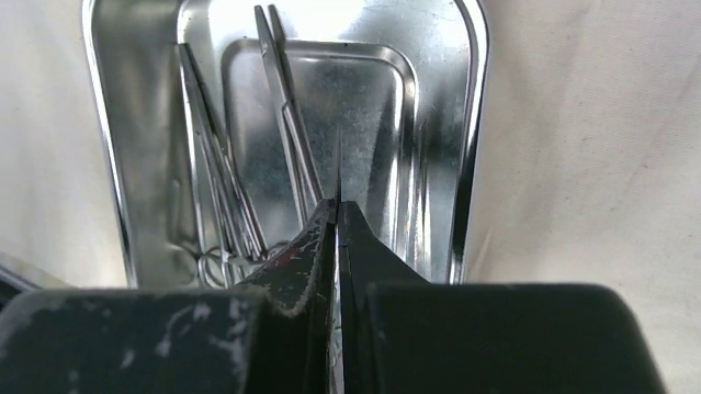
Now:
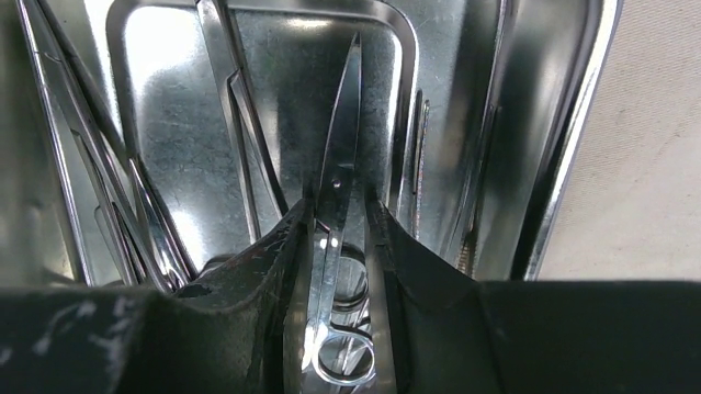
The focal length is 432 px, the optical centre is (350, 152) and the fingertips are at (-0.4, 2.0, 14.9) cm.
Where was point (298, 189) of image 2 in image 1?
[331, 187]
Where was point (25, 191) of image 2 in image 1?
[170, 169]
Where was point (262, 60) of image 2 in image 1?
[308, 89]
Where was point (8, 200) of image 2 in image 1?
[161, 174]
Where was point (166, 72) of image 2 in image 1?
[253, 96]
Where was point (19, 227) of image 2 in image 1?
[166, 192]
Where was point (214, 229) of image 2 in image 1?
[276, 213]
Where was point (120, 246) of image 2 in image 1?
[219, 218]
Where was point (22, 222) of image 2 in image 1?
[168, 189]
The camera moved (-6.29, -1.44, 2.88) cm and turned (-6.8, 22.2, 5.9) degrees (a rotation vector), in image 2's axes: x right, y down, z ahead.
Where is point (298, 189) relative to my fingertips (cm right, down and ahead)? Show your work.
In image 1: (331, 187)
Lens distortion: small
With the camera's turn undone = (331, 187) rotated by (6.8, -22.2, -5.9) degrees = (153, 147)
Disparity in x = 153 - 298 = -145 px
Pixels from centre = 153 - 350 = -197 px
Depth = (focal length * move right - pixels from centre * move ahead) / disparity = (432 * (-6.29) - (-197) * 2.88) / (-145) = (-2717.28 - (-567.36)) / (-145) = -2149.92 / (-145) = 14.8 cm
Right of the camera = (x - centre x) * depth / focal length = (298 - 350) * 14.8 / 432 = -1.8 cm
Down from the camera = (y - centre y) * depth / focal length = (189 - 152) * 14.8 / 432 = 1.3 cm
From the fingertips = (right, down, depth) - fingertips = (-1.8, 1.3, 14.8) - (-0.4, 2.0, 14.9) = (-1.4, -0.7, -0.1) cm
Between the fingers? maybe
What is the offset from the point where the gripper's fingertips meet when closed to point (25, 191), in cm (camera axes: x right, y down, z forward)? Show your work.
In image 1: (170, 169)
Lens distortion: small
With the camera's turn undone = (170, 169) rotated by (6.8, -22.2, -5.9) degrees = (-78, 149)
Disparity in x = -78 - 25 = -103 px
Pixels from centre = -78 - 350 = -428 px
Depth = (focal length * move right - pixels from centre * move ahead) / disparity = (432 * (-6.29) - (-428) * 2.88) / (-103) = (-2717.28 - (-1232.64)) / (-103) = -1484.64 / (-103) = 14.4 cm
Right of the camera ≈ -11.0 cm
Down from the camera ≈ 1.3 cm
From the fingertips = (right, down, depth) - fingertips = (-11.0, 1.3, 14.4) - (-0.4, 2.0, 14.9) = (-10.6, -0.7, -0.5) cm
Between the fingers? no
